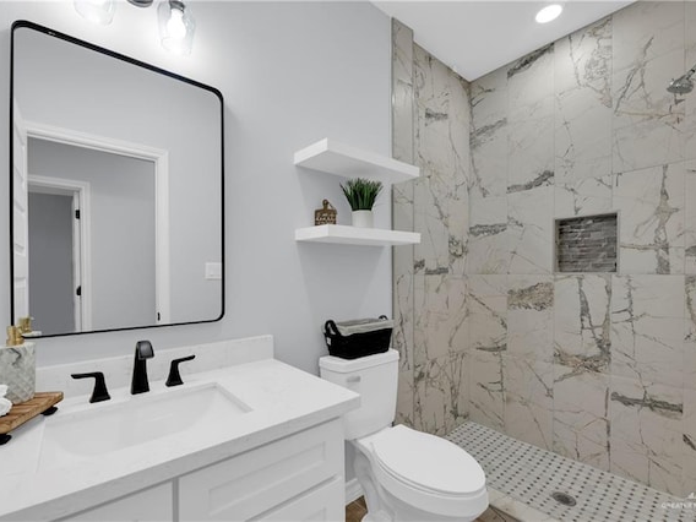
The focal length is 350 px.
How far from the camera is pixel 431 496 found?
3.98 feet

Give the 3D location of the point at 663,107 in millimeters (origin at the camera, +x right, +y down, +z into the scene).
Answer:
(1674, -817, 1917)

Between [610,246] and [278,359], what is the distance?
2.03 metres

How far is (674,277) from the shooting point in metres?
1.87

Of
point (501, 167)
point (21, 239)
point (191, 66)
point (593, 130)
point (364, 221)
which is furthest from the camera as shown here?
point (501, 167)

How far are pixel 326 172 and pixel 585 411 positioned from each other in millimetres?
2097

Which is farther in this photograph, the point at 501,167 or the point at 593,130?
the point at 501,167

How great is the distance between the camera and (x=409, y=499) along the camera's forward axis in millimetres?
1247

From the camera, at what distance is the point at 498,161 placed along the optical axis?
261 centimetres

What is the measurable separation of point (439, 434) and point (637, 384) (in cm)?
119

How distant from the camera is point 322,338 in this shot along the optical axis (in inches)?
68.4

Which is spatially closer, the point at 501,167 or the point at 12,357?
the point at 12,357

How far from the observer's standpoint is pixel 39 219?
105 cm

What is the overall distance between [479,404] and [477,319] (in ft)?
2.13

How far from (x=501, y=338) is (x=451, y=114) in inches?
65.7

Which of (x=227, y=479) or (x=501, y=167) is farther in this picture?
(x=501, y=167)

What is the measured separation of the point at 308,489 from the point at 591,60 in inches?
107

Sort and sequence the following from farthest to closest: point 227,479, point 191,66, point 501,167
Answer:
1. point 501,167
2. point 191,66
3. point 227,479

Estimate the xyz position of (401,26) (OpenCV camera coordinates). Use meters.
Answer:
(0.32, -1.43, 2.15)

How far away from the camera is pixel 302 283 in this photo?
5.47 feet

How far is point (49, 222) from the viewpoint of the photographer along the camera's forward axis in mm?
1062

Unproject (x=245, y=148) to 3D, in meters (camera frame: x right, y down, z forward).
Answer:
(-0.43, -0.47, 1.48)

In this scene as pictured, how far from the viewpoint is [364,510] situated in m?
1.79
